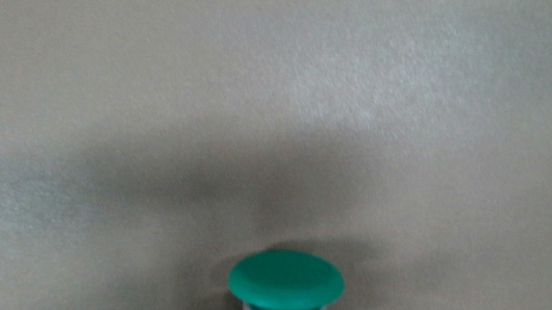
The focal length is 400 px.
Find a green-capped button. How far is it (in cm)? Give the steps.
Pixel: (287, 284)
Edges: (229, 285), (343, 285)
Size in pixels = 343 - 229 = 114 px
Physical size: about 3.7 cm
Distance from the camera = focal length * physical size / size in pixels = 400 * 3.7 / 114 = 13.0 cm
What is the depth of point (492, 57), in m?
0.139
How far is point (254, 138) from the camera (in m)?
0.141
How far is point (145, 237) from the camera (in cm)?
14.6
